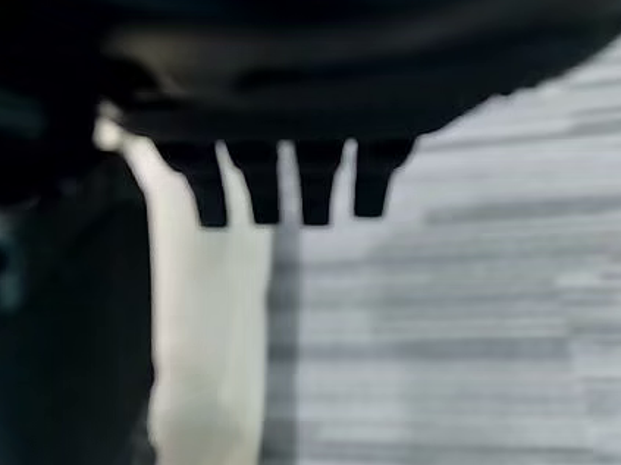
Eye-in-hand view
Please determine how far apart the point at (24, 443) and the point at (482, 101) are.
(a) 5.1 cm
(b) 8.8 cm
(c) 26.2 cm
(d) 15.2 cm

b

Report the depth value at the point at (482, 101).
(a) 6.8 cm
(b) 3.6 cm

a

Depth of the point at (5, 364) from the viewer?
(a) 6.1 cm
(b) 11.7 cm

a

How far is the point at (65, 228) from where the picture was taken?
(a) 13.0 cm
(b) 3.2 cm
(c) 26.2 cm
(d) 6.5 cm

d

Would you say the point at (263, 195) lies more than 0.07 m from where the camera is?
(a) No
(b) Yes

b

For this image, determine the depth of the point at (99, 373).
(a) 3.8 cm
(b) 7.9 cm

b

